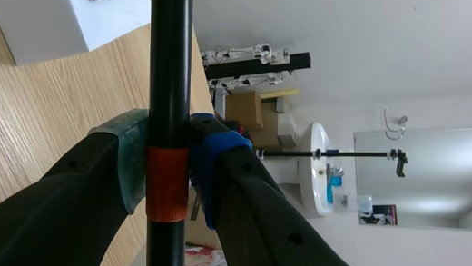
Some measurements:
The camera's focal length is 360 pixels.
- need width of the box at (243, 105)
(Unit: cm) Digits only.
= 24.1
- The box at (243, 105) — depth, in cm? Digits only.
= 239.6
